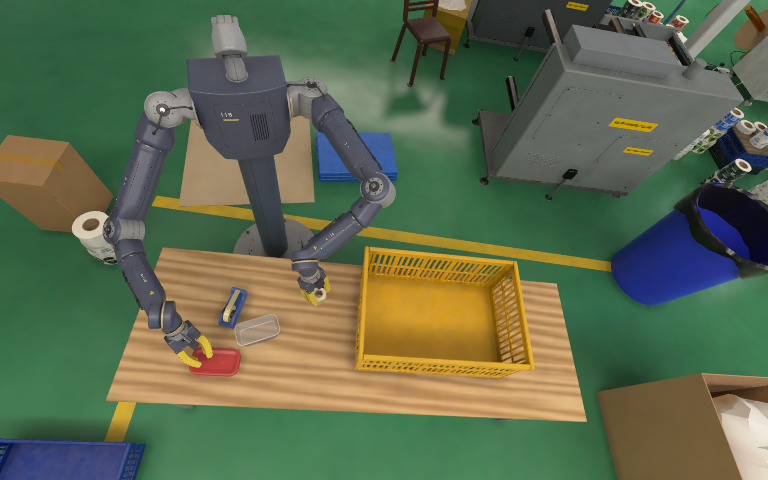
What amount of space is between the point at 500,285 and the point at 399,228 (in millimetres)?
1063

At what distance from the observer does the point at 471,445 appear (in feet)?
6.573

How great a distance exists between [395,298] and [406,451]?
0.954 meters

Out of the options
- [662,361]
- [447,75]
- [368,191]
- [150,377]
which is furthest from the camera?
[447,75]

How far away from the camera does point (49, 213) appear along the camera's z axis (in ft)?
6.718

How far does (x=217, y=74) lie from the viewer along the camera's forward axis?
116.7cm

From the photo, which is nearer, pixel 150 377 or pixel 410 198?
pixel 150 377

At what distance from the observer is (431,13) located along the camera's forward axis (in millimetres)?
3457

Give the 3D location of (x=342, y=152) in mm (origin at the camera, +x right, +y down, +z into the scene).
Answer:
(-139, -293, 1212)

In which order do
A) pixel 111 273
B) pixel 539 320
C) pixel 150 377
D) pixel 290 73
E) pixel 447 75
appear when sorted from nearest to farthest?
pixel 150 377 < pixel 539 320 < pixel 111 273 < pixel 290 73 < pixel 447 75

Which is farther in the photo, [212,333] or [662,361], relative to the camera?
[662,361]

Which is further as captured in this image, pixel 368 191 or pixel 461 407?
pixel 461 407

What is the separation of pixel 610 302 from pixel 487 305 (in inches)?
59.56

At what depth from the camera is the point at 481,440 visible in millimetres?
2023

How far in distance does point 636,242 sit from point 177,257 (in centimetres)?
282.4

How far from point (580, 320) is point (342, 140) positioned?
2151 mm

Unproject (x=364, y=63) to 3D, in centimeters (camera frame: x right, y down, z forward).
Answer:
(-18.7, -169.2, 346.6)

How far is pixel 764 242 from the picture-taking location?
7.135ft

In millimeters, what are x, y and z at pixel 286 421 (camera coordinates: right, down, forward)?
(-518, 965, 1922)

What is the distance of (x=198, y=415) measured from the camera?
1874 mm

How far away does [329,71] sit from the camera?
333.2cm

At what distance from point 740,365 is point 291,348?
3.070 meters

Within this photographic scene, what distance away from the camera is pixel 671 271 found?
2273 millimetres
